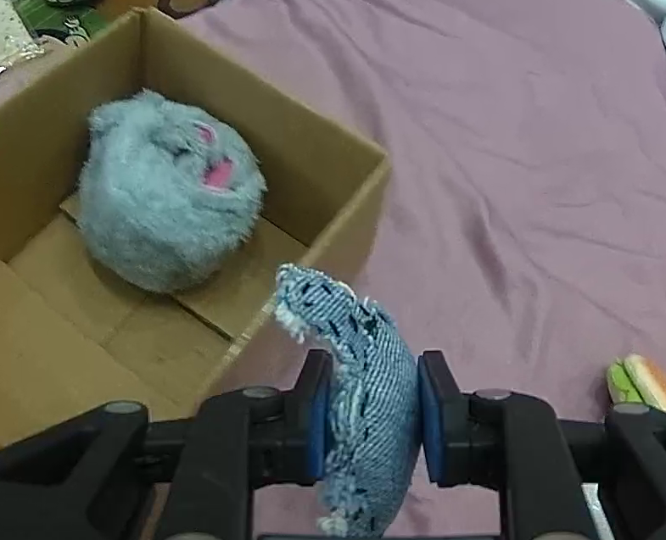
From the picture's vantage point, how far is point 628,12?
0.532m

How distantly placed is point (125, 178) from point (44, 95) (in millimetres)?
59

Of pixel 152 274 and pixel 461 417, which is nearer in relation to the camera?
pixel 461 417

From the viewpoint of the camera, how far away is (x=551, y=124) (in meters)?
0.434

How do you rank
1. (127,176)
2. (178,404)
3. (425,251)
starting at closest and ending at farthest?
(127,176)
(178,404)
(425,251)

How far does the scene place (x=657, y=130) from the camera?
45.5cm

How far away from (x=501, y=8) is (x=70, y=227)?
39.1 cm

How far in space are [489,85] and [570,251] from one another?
0.480 ft

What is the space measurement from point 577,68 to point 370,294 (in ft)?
0.951

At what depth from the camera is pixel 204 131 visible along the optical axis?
0.960 ft

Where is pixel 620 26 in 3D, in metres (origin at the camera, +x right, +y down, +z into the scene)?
(0.269, -0.226, 0.519)

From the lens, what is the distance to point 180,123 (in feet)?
0.950

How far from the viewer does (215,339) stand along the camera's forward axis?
0.306 meters

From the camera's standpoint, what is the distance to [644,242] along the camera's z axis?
39.2 centimetres

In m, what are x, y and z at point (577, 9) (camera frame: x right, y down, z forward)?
(0.226, -0.240, 0.521)

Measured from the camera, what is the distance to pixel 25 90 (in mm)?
250

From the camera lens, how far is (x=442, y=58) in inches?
17.63

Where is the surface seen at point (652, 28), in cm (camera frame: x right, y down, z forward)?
(30.8, -23.1, 52.4)

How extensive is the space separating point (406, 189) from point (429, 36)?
16.0cm

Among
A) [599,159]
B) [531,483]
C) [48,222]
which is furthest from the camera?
[599,159]

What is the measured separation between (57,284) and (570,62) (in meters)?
0.420

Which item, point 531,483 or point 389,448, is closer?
point 531,483
